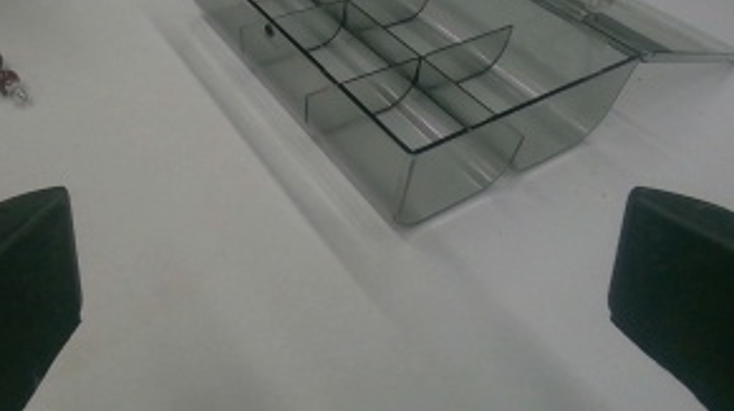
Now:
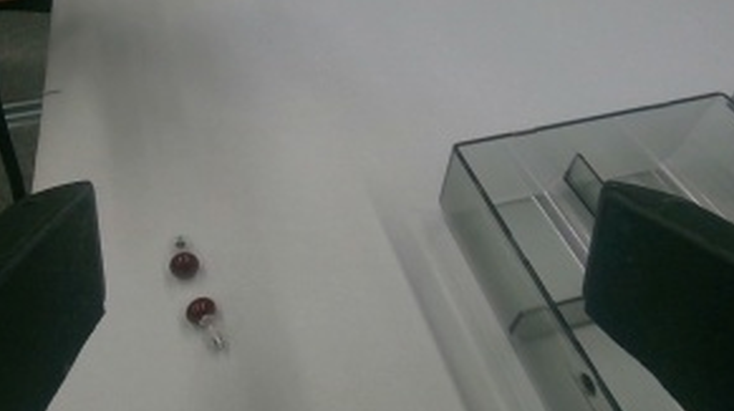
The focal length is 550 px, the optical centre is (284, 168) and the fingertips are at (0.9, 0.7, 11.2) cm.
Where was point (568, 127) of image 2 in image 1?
out of view
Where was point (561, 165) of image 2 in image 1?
out of view
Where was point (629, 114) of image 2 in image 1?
out of view
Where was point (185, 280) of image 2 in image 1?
out of view
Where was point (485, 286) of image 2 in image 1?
[231, 41]
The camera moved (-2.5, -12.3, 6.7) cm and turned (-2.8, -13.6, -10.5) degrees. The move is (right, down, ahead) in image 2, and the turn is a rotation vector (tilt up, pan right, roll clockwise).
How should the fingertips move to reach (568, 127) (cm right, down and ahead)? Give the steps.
Same point in image 1: out of view, so can't triangulate
Depth by eye ≈ 21.3 cm
Right of the camera = (x - centre x) × depth / focal length = (568 - 284) × 21.3 / 550 = 11.0 cm
Down from the camera = (y - centre y) × depth / focal length = (127 - 168) × 21.3 / 550 = -1.6 cm
Offset = (right, down, depth) - fingertips = (11.0, -1.6, 21.3) - (0.9, 0.7, 11.2) = (10.1, -2.3, 10.1) cm
Would closing now pinch that exact spot? no
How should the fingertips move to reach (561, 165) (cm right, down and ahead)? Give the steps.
Same point in image 1: out of view, so can't triangulate
Depth by eye ≈ 23.3 cm
Right of the camera = (x - centre x) × depth / focal length = (561 - 284) × 23.3 / 550 = 11.7 cm
Down from the camera = (y - centre y) × depth / focal length = (165 - 168) × 23.3 / 550 = -0.1 cm
Offset = (right, down, depth) - fingertips = (11.7, -0.1, 23.3) - (0.9, 0.7, 11.2) = (10.8, -0.8, 12.1) cm
Would closing now pinch that exact spot? no
